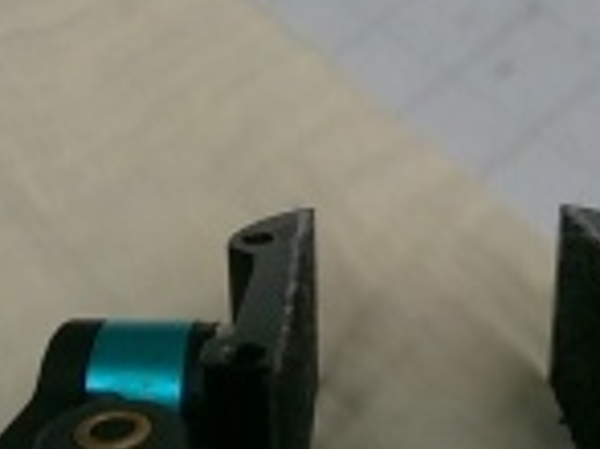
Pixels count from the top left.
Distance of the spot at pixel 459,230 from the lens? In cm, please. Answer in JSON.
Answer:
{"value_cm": 14}
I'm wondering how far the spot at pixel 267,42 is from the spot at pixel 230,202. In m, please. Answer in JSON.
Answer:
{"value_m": 0.04}
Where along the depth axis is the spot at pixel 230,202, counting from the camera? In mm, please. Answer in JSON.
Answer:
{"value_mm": 149}
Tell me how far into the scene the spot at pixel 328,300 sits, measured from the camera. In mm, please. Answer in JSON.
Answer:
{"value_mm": 136}
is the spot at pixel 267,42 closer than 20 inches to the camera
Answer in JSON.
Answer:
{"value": true}
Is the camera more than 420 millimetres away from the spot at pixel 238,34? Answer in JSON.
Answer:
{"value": false}
